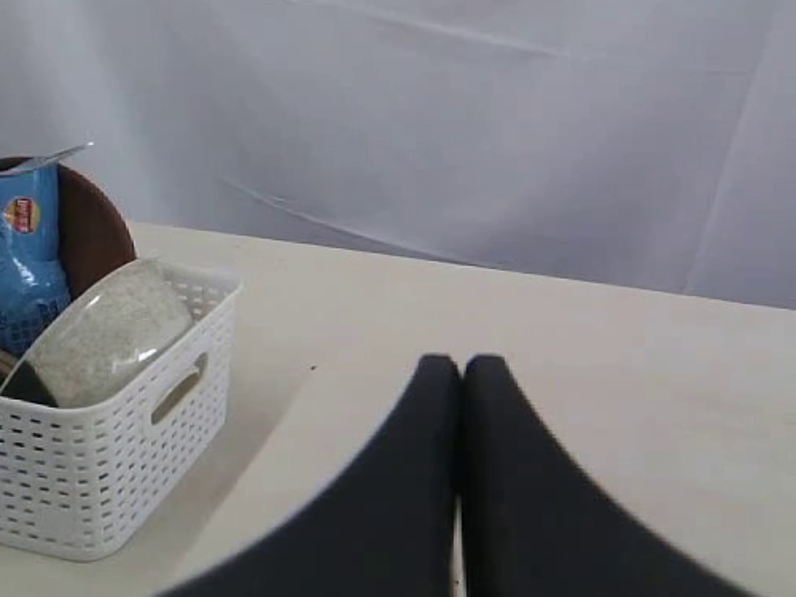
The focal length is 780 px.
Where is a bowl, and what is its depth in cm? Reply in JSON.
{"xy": [120, 325], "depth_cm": 38.2}
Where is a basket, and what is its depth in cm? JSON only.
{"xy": [29, 476], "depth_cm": 35.1}
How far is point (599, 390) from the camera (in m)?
0.520
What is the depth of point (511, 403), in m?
0.099
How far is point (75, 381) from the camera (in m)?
0.360
